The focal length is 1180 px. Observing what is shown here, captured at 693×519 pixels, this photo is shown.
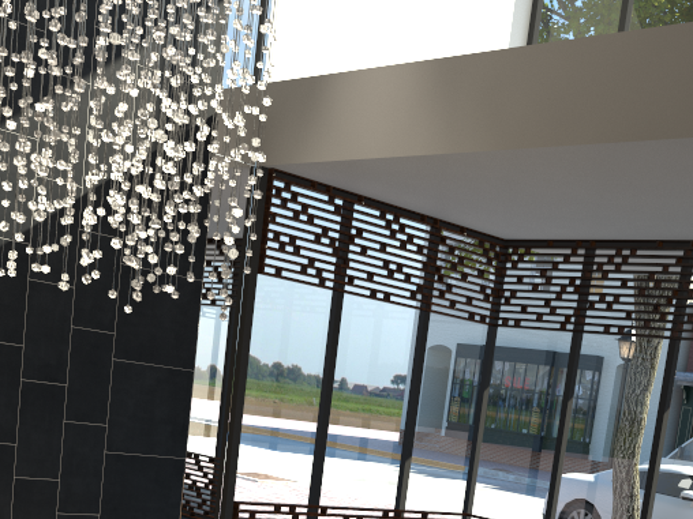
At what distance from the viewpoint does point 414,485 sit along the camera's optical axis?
8.95 metres

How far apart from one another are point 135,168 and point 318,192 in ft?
6.95

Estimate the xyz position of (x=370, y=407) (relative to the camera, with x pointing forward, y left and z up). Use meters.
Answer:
(8.67, -0.16, -1.04)

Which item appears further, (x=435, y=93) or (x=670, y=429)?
(x=670, y=429)

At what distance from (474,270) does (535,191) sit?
1.98m

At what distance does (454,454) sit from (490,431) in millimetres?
334

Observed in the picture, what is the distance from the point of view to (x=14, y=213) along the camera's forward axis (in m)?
6.06

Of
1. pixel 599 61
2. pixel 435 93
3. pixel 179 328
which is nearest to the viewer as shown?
pixel 599 61

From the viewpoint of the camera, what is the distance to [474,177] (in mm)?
7259

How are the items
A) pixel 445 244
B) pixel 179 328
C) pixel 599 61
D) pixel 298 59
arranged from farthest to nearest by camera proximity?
pixel 445 244, pixel 298 59, pixel 179 328, pixel 599 61

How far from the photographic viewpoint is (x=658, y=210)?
287 inches

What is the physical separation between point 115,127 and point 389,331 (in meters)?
2.75

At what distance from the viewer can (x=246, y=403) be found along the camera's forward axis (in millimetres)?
7988

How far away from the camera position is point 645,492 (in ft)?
26.2

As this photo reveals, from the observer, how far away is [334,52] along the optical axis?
335 inches

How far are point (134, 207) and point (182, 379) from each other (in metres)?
2.06

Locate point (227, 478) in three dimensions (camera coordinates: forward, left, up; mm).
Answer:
(7834, 805, -1406)

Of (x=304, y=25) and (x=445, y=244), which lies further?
(x=445, y=244)

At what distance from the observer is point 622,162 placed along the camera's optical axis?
20.5ft

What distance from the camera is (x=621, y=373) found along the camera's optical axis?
27.5 ft

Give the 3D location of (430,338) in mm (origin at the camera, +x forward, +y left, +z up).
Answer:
(9055, -619, -565)

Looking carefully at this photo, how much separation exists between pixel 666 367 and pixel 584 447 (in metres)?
0.89
